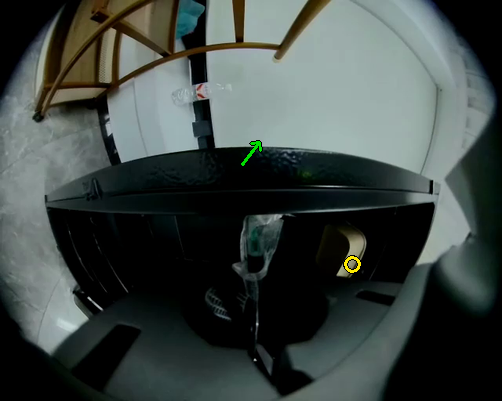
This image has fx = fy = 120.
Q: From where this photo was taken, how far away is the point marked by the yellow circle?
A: 210 millimeters
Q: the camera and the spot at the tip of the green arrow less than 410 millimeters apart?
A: No
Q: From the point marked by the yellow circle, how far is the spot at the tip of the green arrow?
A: 599 millimeters
